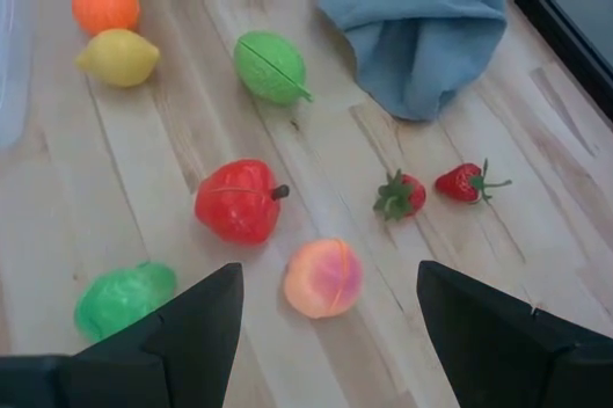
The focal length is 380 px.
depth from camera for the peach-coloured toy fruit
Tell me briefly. Looks like 24.1cm.
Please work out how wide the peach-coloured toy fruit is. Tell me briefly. Roughly 5.1cm.
